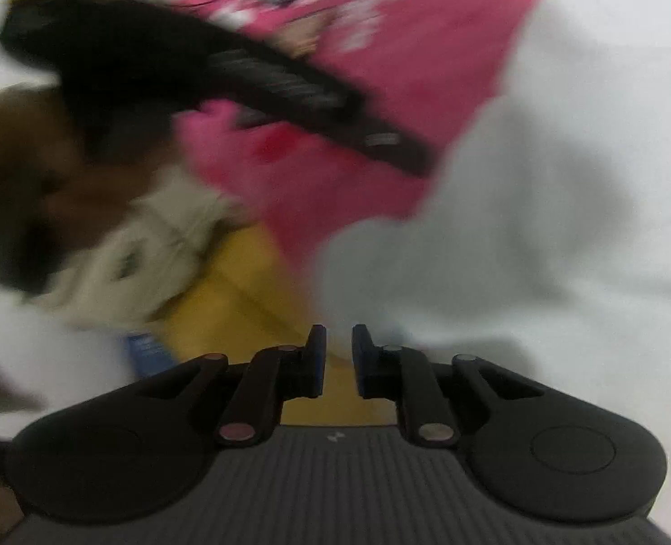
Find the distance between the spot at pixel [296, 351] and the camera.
About 107 millimetres
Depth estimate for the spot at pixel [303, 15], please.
About 313 millimetres
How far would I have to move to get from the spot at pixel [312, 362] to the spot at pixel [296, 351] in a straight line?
About 7 millimetres
